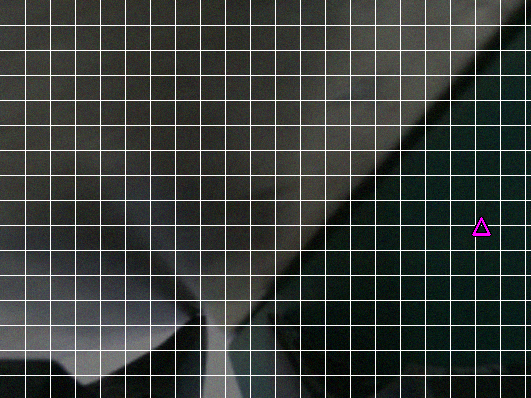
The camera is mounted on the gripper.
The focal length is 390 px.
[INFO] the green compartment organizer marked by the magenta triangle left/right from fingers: Right by 52mm
